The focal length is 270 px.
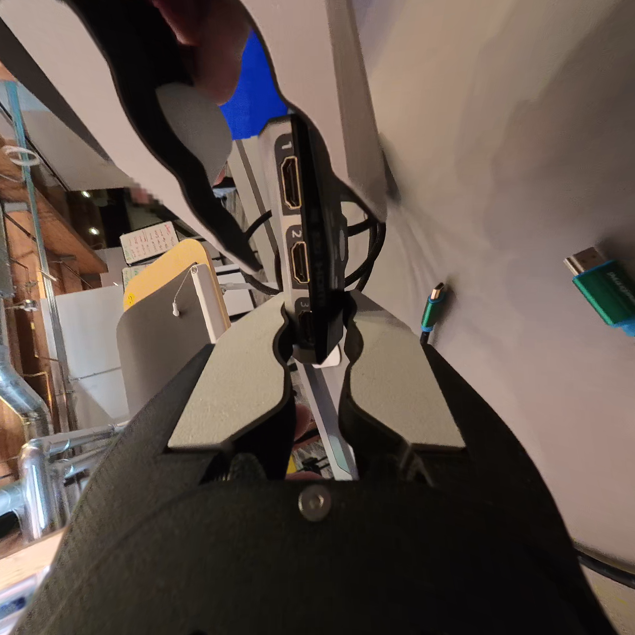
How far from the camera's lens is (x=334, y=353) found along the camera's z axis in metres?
0.448

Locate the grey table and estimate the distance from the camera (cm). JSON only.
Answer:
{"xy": [515, 137], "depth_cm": 14.6}

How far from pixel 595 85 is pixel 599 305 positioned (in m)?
0.095

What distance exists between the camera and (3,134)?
15.177ft

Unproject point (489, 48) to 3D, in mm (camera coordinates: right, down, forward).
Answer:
(95, -148, 146)

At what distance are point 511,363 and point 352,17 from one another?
200 millimetres

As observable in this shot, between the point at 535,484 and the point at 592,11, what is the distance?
185 mm

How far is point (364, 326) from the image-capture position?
0.100 metres

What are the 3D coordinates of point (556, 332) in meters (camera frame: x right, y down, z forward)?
(0.137, 0.009, 0.153)

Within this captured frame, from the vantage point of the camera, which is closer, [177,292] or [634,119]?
[634,119]

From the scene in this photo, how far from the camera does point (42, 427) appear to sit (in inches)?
108.99

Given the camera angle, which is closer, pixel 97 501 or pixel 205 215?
pixel 97 501

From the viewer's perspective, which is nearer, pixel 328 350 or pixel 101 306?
pixel 328 350

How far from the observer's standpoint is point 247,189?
68.9 centimetres

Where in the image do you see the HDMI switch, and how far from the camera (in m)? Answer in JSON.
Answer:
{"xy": [289, 220], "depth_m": 0.092}

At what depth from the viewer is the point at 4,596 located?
6.860 feet

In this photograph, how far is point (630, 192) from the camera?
115mm

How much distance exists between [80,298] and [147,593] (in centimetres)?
553.7

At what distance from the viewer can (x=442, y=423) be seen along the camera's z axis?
6.7cm
